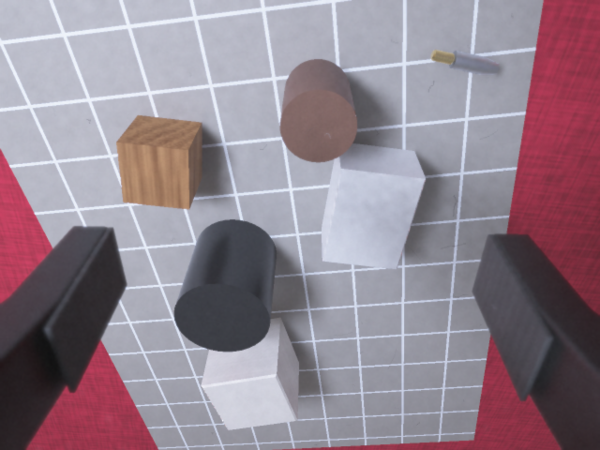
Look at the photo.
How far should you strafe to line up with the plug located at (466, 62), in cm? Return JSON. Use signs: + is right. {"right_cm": 8.0}
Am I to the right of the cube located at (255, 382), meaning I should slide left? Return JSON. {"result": true}
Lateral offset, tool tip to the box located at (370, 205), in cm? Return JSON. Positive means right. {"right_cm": 3.6}
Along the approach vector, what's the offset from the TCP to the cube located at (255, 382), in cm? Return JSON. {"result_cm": 11.9}
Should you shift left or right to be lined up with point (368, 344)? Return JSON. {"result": "right"}
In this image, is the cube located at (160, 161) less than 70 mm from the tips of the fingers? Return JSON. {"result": false}
